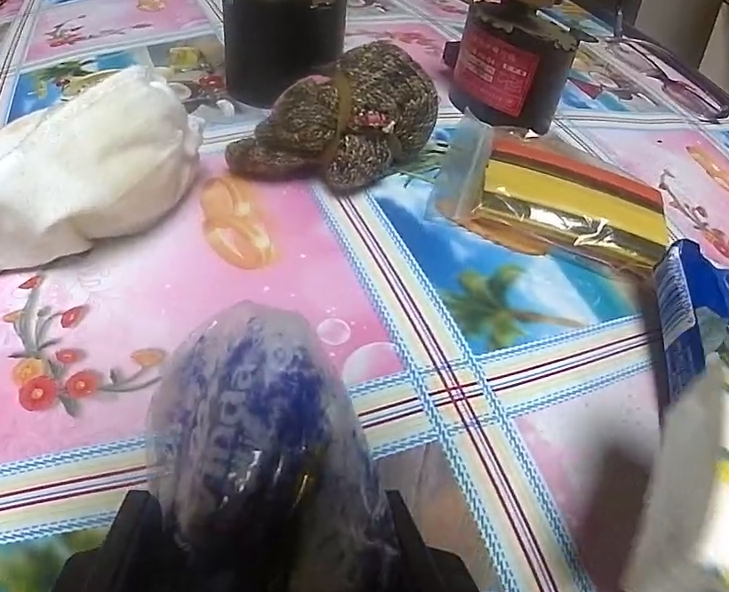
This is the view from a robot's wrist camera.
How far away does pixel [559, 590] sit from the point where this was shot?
The depth is 11.8 cm.
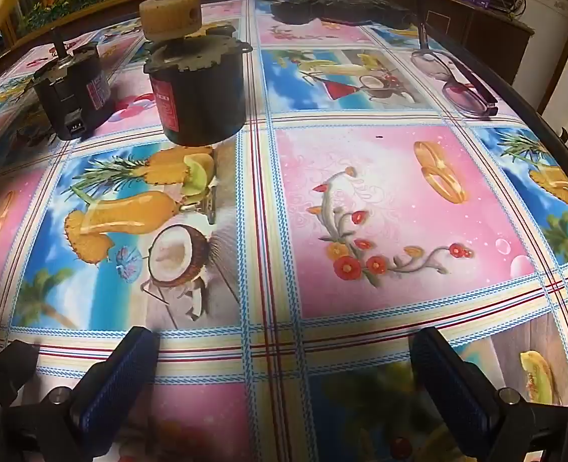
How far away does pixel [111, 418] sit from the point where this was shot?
The depth is 6.5 cm.
